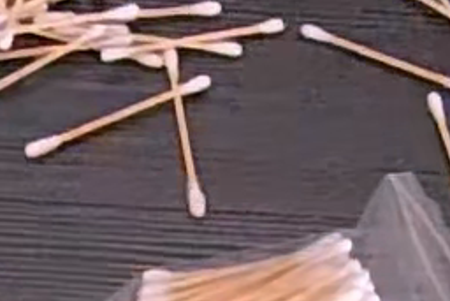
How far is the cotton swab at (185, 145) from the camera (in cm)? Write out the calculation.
Opposite edges: (172, 49), (198, 218)
True size ≈ 6.0 cm
Apparent size = √((198 − 172)² + (218 − 49)²) = 171 px
Focal length ≈ 1090 px
Depth = focal length × true size / apparent size = 1090 × 6.0 / 171 = 38.2 cm
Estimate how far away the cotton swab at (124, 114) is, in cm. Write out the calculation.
Opposite edges: (24, 154), (211, 80)
True size ≈ 7.2 cm
Apparent size = √((211 − 24)² + (154 − 80)²) = 201 px
Depth = focal length × true size / apparent size = 1090 × 7.2 / 201 = 39.0 cm
